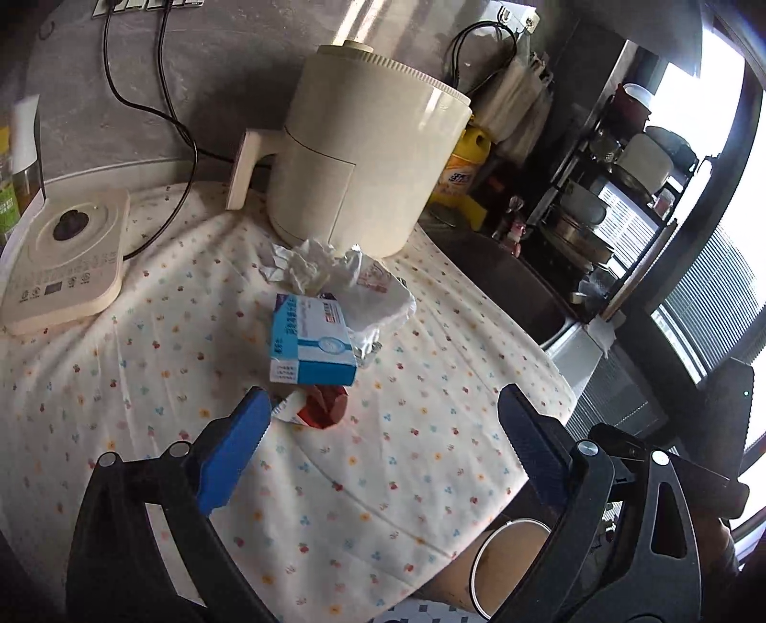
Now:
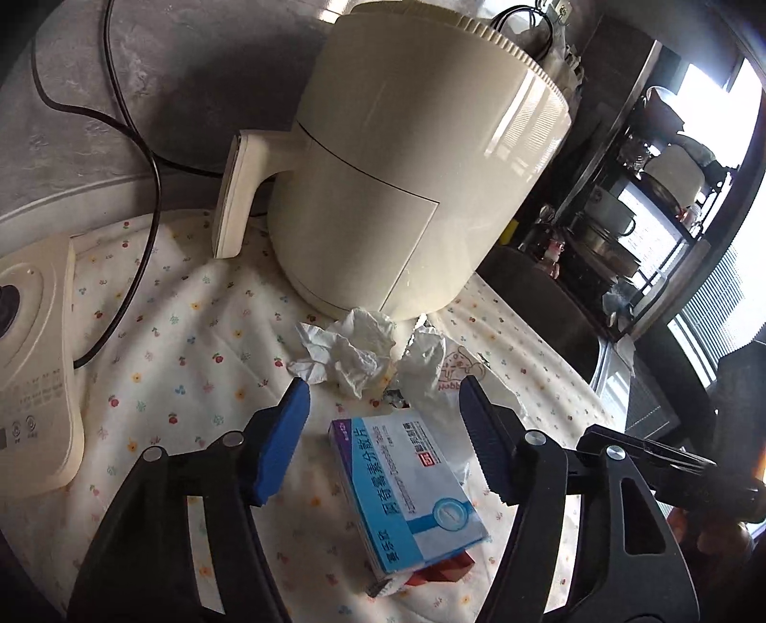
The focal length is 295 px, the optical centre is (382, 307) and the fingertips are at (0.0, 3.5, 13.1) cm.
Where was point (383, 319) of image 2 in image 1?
[328, 246]
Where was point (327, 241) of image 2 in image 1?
[293, 194]
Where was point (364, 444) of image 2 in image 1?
[291, 304]
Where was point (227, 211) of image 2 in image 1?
[235, 179]
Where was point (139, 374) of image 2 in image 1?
[165, 263]
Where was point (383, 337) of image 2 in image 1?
[325, 257]
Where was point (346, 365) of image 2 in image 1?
[297, 270]
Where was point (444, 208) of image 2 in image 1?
[362, 169]
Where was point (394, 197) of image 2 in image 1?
[327, 162]
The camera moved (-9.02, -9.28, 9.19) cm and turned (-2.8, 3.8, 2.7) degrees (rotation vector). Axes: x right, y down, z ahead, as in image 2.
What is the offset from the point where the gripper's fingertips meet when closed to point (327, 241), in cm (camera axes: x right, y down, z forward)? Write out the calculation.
Same point in image 1: (293, 194)
Lens distortion: too large to triangulate
Depth by eye ~ 20.8 cm
Right of the camera = (x - centre x) * depth / focal length = (327 - 382) * 20.8 / 295 = -3.9 cm
Down from the camera = (y - centre y) * depth / focal length = (241 - 307) * 20.8 / 295 = -4.7 cm
Offset = (right, down, depth) - fingertips = (-3.9, -4.7, 20.8) - (0.0, 3.5, 13.1) = (-3.9, -8.2, 7.7) cm
Between the fingers? no
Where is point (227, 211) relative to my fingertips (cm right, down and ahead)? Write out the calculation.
Same point in image 1: (235, 179)
Lens distortion: too large to triangulate
Depth by eye ~ 19.4 cm
Right of the camera ~ -11.8 cm
Down from the camera ~ -7.3 cm
Offset = (right, down, depth) - fingertips = (-11.8, -7.3, 19.4) - (0.0, 3.5, 13.1) = (-11.8, -10.8, 6.3) cm
Between the fingers? no
